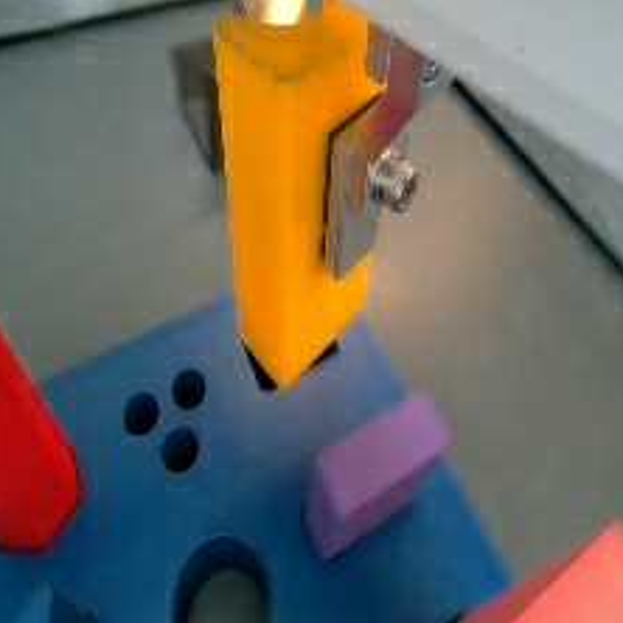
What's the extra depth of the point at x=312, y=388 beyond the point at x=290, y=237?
Close to 4.3 inches.

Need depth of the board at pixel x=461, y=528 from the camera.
8.5 inches or so.

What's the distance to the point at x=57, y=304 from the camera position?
That's 12.1 inches.

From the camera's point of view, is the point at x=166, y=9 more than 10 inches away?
yes

